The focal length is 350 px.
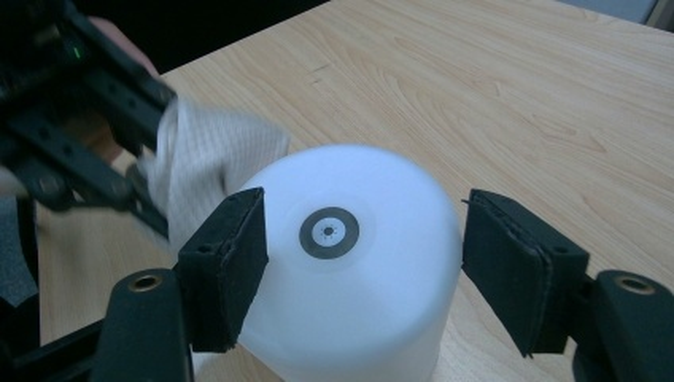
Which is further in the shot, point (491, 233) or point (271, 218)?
point (271, 218)

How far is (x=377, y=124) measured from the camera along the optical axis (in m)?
0.320

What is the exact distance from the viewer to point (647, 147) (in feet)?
0.838

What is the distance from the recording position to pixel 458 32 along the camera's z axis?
1.299 feet

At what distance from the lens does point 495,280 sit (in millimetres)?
84

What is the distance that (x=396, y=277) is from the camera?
3.88 inches

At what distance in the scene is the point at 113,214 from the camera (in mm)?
301

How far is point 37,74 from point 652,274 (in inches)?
12.63

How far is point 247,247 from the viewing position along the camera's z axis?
78mm

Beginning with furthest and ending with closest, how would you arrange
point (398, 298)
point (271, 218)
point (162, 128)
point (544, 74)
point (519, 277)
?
point (544, 74), point (162, 128), point (271, 218), point (398, 298), point (519, 277)

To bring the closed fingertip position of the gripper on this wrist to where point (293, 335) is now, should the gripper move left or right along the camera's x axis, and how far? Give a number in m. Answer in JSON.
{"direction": "left", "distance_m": 0.020}

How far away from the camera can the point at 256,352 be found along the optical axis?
8.7 cm

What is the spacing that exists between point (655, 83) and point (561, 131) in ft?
0.339

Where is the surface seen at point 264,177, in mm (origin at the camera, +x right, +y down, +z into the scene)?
(-26, -5, 128)

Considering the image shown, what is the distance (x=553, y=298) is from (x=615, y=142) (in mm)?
267

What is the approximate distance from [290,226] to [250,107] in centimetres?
28.4

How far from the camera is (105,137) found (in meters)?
0.175

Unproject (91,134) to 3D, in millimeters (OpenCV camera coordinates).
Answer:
(-118, -28, 166)

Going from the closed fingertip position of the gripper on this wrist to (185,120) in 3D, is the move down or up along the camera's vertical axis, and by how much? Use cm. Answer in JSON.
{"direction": "up", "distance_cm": 3.9}

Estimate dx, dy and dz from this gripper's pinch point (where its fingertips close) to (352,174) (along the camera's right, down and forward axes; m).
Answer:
(-0.003, -0.015, 0.012)

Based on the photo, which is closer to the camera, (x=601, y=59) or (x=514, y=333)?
(x=514, y=333)

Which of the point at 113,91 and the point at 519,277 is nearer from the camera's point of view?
the point at 519,277

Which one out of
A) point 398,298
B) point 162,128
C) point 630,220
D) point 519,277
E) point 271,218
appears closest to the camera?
point 519,277

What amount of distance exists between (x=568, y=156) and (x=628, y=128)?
0.058m

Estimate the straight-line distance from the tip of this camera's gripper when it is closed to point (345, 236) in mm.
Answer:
9

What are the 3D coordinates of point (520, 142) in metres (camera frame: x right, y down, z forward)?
(0.150, -0.040, 0.278)
